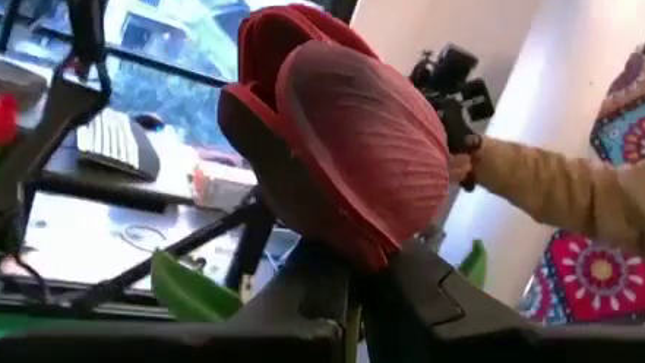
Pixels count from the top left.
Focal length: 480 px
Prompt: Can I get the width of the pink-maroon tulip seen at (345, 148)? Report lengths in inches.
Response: 1.4 in.

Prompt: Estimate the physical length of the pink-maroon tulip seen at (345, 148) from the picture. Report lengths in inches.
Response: 2.0 in.

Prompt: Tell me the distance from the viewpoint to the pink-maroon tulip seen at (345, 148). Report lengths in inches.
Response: 3.4 in.

